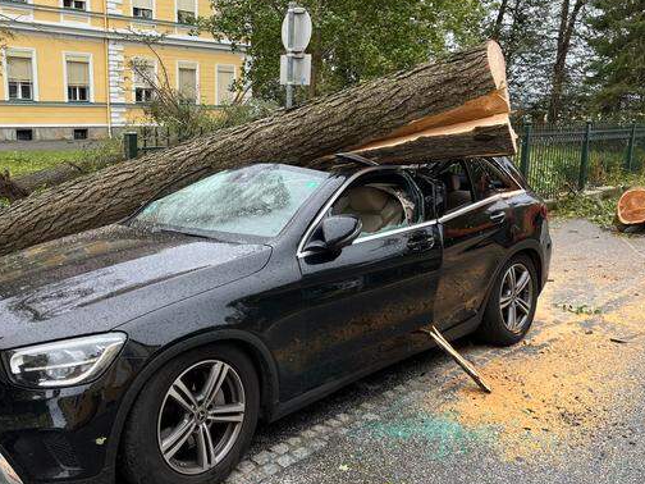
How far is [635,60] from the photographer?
1007 inches

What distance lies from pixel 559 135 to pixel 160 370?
11.0 metres

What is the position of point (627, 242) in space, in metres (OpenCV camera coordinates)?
(4.35, 0.01, 9.56)

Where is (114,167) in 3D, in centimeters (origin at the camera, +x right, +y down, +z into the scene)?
(-185, -67, 579)

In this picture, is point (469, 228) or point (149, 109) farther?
point (149, 109)

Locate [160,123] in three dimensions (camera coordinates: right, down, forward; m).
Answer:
(-2.68, -1.96, 10.77)

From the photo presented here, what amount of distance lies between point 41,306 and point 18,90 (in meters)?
29.2

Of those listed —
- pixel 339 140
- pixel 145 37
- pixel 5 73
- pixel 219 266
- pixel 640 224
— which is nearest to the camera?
pixel 219 266

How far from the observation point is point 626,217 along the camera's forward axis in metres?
10.2

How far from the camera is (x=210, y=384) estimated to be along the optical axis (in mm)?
2896

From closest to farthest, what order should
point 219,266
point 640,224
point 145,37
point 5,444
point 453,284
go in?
point 5,444, point 219,266, point 453,284, point 640,224, point 145,37

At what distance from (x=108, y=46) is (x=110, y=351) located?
3094 centimetres

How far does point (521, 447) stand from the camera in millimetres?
3506

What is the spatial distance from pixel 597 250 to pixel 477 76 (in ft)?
17.4

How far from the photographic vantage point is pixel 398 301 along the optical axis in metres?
3.83

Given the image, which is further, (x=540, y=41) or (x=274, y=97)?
(x=540, y=41)

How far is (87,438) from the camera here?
2.50m

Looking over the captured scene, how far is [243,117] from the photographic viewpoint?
11.9 metres

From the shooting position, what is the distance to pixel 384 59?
46.6 feet

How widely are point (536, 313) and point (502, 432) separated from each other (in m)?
2.55

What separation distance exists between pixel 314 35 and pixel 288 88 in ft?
19.2

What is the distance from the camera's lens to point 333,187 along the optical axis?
3692 millimetres

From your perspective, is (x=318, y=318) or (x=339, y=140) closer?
(x=318, y=318)
